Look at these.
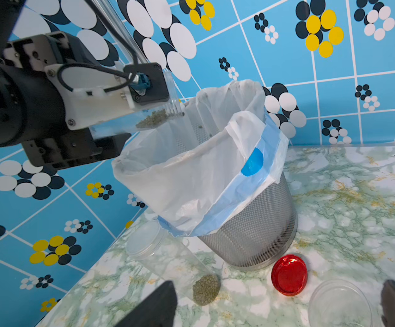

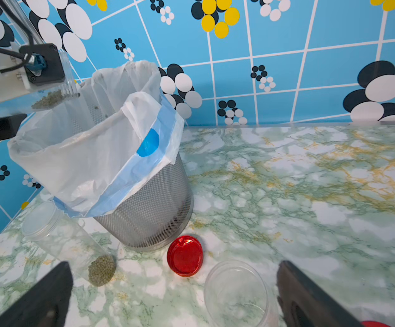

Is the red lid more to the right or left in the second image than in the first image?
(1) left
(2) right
1
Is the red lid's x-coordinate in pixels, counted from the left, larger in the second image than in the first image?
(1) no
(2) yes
1
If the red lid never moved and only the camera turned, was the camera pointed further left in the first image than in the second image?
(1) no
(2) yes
2
